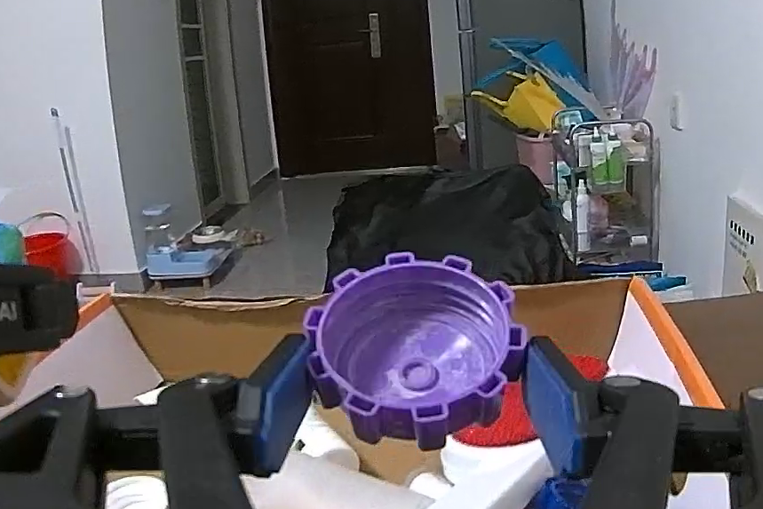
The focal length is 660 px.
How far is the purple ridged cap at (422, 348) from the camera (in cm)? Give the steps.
Actual size ≈ 4.5 cm
Edges: (313, 387), (512, 318)
Apparent size = √((512 - 313)² + (387 - 318)²) = 211 px
Distance = focal length · actual size / apparent size = 660 · 4.5 / 211 = 14.1 cm
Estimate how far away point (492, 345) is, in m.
0.145
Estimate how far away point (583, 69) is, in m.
2.818
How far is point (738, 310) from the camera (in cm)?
45.1
